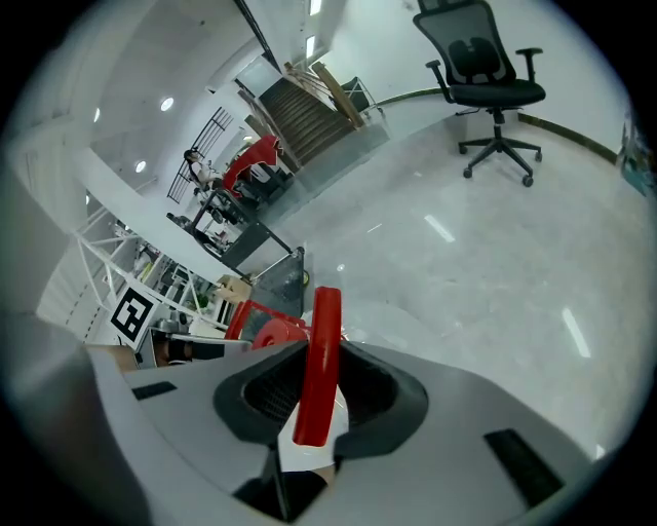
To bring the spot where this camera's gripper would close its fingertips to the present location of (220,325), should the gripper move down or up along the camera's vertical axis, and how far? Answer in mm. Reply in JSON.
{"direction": "down", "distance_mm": 573}

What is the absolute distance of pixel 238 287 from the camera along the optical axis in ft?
4.53

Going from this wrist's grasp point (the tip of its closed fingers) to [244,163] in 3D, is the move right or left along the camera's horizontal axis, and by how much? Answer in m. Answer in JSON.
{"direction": "left", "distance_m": 0.947}

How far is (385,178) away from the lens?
107.5 centimetres

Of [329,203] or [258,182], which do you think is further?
[258,182]

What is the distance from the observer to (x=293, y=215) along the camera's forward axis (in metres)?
1.29

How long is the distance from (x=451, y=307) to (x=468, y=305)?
6.7 cm

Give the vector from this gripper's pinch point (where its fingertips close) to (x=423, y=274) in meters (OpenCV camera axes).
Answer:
(0.448, -0.018, 0.523)

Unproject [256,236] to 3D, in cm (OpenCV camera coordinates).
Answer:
(-44.1, -19.3, 93.2)

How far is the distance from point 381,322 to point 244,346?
23.67 inches

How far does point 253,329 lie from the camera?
3.073 feet

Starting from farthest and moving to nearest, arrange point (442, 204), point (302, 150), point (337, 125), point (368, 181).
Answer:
point (302, 150)
point (337, 125)
point (368, 181)
point (442, 204)

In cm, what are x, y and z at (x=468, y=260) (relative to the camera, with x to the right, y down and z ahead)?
(60.8, -2.8, 52.2)

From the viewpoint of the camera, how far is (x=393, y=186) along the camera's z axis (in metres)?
1.08

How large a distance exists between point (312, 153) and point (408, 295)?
2.88 meters

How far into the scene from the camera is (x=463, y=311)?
1.480 feet

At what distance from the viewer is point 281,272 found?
107.4cm

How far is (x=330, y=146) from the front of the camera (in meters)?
2.27

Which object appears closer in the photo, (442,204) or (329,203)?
(442,204)

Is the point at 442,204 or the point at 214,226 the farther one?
the point at 214,226

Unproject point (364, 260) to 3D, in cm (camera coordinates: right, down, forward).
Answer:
(23.3, -3.8, 89.6)

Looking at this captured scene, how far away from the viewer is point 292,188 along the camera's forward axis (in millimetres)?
1991

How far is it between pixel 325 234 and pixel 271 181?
7.265 ft

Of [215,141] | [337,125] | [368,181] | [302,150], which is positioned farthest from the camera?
[215,141]

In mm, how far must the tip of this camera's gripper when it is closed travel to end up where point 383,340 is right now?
602

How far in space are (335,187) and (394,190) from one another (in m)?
0.46

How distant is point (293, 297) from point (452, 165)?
55.72 inches
